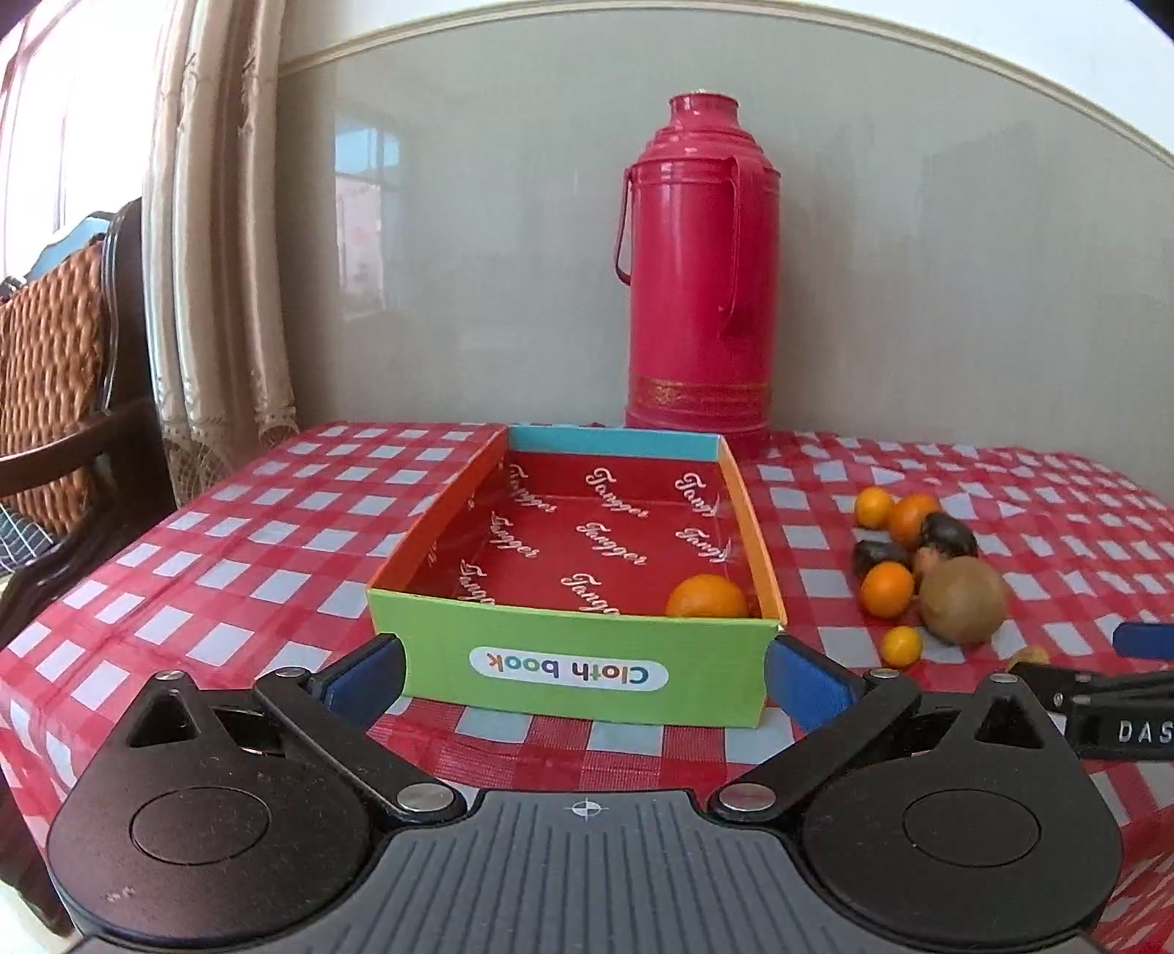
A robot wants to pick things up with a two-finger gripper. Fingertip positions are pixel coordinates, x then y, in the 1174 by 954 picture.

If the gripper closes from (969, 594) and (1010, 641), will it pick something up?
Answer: Yes

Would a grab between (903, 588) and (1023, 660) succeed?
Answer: No

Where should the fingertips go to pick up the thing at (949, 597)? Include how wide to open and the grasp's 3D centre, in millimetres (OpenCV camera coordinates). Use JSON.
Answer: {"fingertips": [[911, 617], [1006, 624]], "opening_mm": 67, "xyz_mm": [211, 64, 251]}

